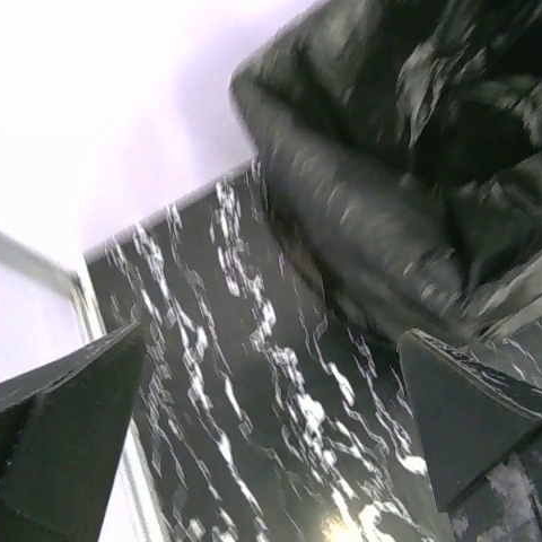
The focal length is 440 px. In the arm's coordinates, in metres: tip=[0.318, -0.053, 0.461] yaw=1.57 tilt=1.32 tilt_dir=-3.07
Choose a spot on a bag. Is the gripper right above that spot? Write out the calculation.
Bag: at (424, 169)
Where the gripper would land: (370, 441)
Gap right in the image ≈ 0.094 m
Gap up in the image ≈ 0.272 m
Image right, in the arm's axes = (cos(yaw), sin(yaw)) = (cos(1.57), sin(1.57)) = (0.001, 1.000)
Image up, in the arm's axes = (-sin(yaw), cos(yaw)) = (-1.000, 0.001)
Move = gap right × image right + gap up × image up = 0.094 × (0.001, 1.000) + 0.272 × (-1.000, 0.001) = (-0.272, 0.094) m
New position = tip + move = (0.318, -0.053) + (-0.272, 0.094) = (0.046, 0.041) m
Length of the move = √((-0.272)² + 0.094²) = 0.288 m
Lined up (within 0.02 m)? 0.288 ≥ 0.02, so no
